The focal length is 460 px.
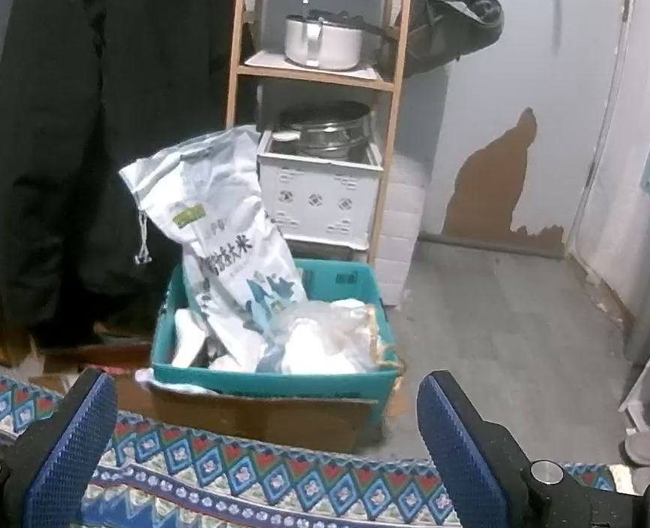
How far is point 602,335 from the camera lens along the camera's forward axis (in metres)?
1.398

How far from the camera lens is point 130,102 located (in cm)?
61.0

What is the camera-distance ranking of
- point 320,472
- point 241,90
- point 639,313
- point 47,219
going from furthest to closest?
1. point 639,313
2. point 241,90
3. point 47,219
4. point 320,472

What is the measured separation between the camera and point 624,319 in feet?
4.796

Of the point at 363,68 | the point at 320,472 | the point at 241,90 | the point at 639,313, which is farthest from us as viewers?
the point at 639,313

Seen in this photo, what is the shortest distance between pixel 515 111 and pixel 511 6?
383 millimetres

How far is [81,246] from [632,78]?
182.2cm

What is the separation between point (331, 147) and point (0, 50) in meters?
0.628

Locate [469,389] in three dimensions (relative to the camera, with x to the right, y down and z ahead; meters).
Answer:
(0.376, 0.321, 1.128)

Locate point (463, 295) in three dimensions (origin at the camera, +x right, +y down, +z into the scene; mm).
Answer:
(462, 104, 1501)

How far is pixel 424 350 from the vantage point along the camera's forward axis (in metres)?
1.237

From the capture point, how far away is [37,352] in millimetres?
951

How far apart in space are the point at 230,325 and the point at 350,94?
0.635 meters

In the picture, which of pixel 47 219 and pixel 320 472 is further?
pixel 47 219

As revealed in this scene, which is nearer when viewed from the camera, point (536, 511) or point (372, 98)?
point (536, 511)

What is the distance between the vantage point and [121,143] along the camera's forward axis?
62.1 cm

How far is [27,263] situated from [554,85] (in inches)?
66.52

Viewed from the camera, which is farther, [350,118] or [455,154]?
[455,154]

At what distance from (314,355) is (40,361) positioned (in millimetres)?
714

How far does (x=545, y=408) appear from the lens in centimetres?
109.1

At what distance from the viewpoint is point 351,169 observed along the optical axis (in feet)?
2.598

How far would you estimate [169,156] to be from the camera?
591 mm

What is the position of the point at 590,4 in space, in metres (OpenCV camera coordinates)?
(0.994, -0.914, 1.289)
